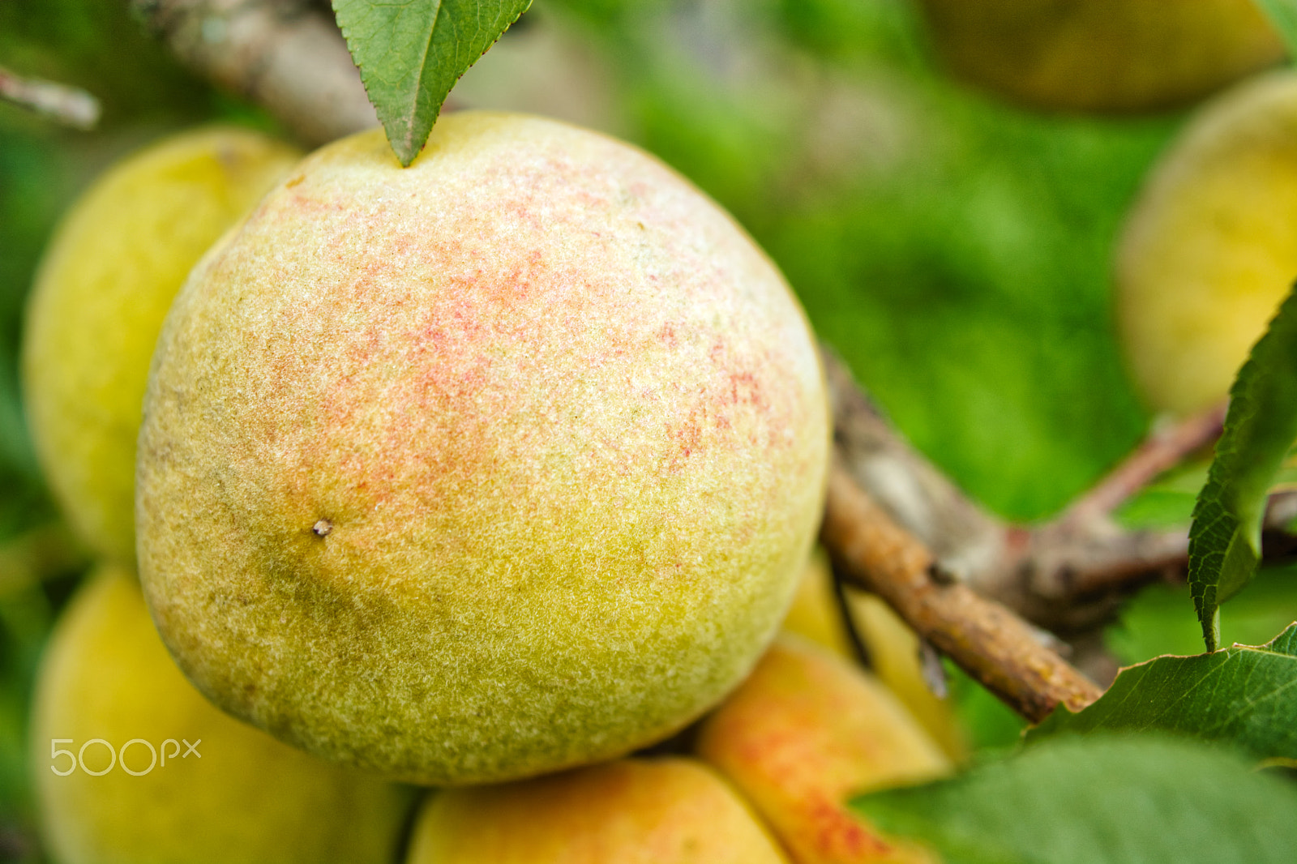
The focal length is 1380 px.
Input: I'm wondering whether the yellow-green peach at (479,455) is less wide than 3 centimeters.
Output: no
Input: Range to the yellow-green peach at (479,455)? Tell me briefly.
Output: Its depth is about 13.1 centimeters.
